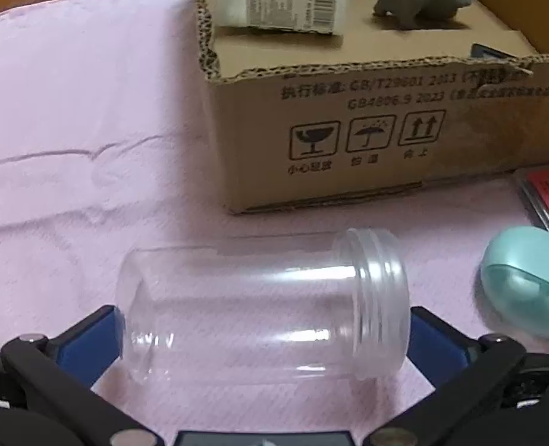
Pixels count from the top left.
Point (70, 37): less than 500 mm from camera? -> yes
Estimate the distance that separates point (548, 363) and point (70, 37). Answer in millimetres. -> roughly 356 mm
What distance separates point (300, 11) from point (282, 58) (millimetres)? -> roughly 32 mm
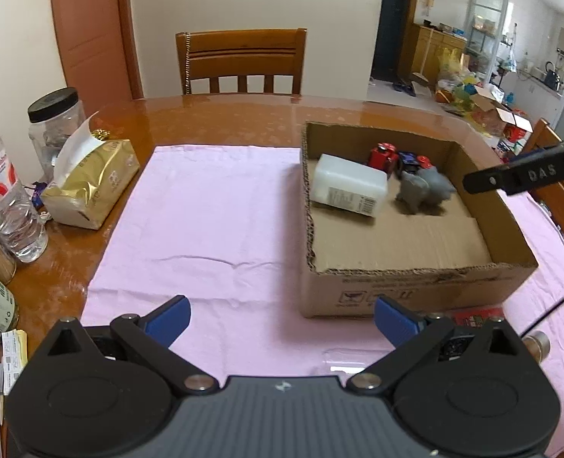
Point (421, 37): less than 1600 mm from camera? -> no
Estimate the distance that separates point (118, 154) and point (123, 150). Answer in millimetres. -> roughly 13 mm
What distance separates point (480, 100) from point (298, 59) (millimetres)? -> roughly 2840 mm
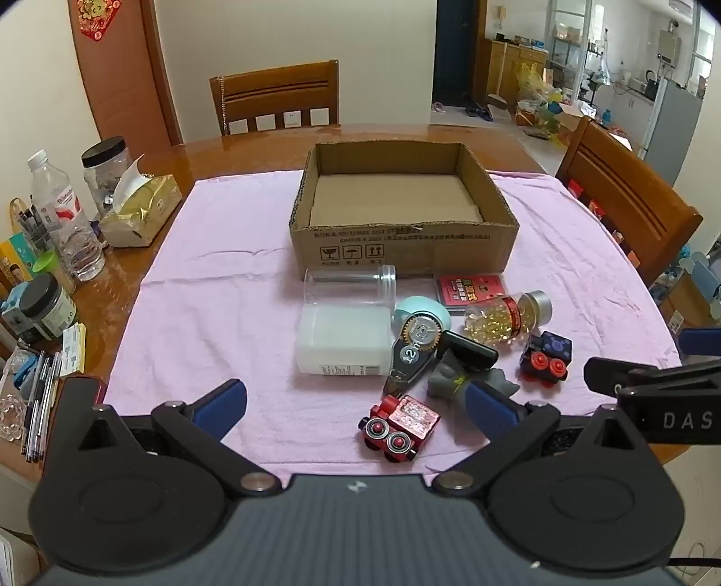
Point (441, 37): less than 6000 mm from camera? -> yes
Estimate the distance that separates point (476, 25) and point (600, 201). Answer in millimetres. -> roughly 3812 mm
What distance separates point (515, 185) from point (401, 512) (millimetres)? -> roughly 611 mm
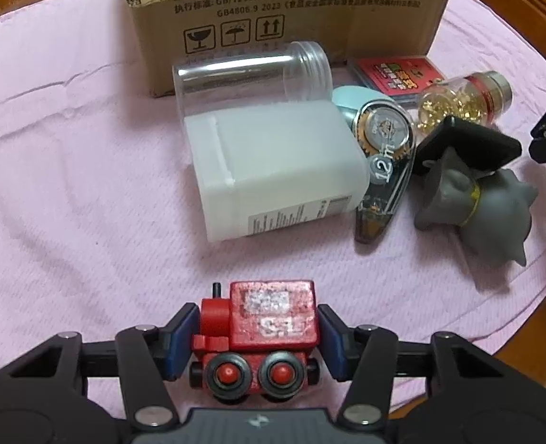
Point (275, 67): less than 500 mm from camera? -> yes
Estimate the distance that separates point (502, 89) and point (275, 67). Answer in millimetres. -> roughly 183 mm
What distance separates point (473, 205) from point (278, 237) (millimetres)? -> roughly 106 mm
